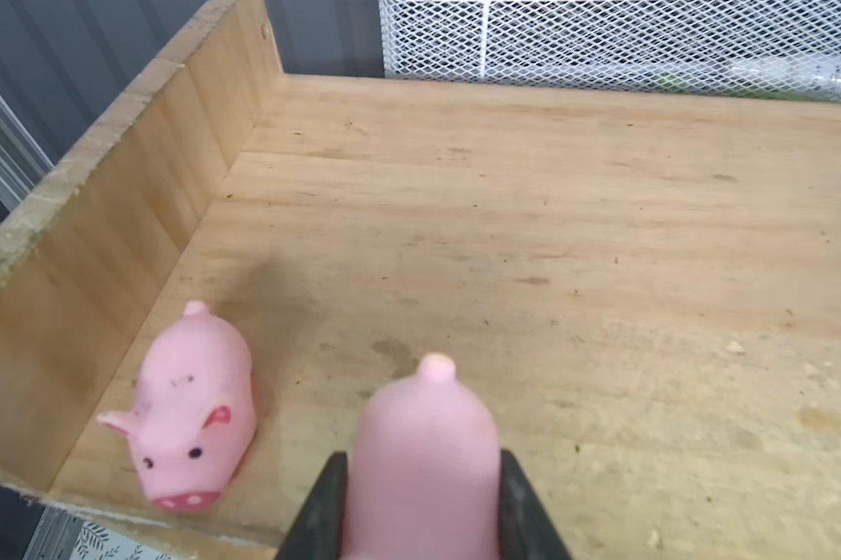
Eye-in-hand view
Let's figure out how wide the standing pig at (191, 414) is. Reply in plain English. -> I'd estimate 0.036 meters.
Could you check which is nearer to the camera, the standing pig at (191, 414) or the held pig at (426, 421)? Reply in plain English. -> The nearer one is the held pig.
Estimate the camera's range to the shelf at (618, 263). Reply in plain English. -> It's about 0.174 meters away.
